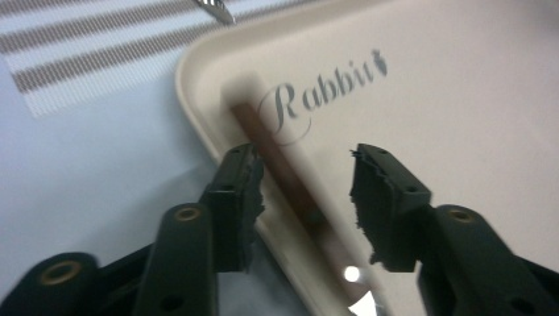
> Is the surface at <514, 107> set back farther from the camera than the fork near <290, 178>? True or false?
true
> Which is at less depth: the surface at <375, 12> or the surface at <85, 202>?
the surface at <85, 202>
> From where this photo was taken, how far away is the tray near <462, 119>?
18.1 centimetres
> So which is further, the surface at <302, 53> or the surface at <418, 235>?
the surface at <302, 53>
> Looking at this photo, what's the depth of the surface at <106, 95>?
13.2 centimetres
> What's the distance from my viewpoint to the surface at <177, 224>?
6.6 centimetres
